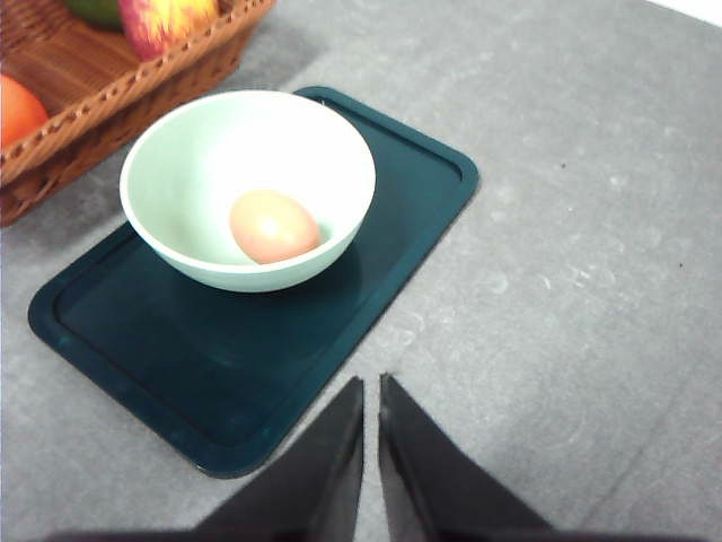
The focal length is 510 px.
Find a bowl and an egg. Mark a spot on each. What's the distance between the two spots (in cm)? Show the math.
Bowl: at (229, 143), depth ≈ 31.5 cm
Egg: at (272, 226), depth ≈ 28.2 cm
Difference in the image plane ≈ 6.3 cm
Depth difference = 31.5 - 28.2 = 3.3 cm
Distance = √(difference in the image plane² + depth difference²) = √(6.3² + 3.3²) = 7.1 cm
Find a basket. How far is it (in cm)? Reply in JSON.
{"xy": [102, 96], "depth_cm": 29.8}
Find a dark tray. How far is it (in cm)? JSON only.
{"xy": [219, 367], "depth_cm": 27.4}
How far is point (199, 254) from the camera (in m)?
0.30
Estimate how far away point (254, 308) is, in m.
0.30
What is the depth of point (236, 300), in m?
0.30
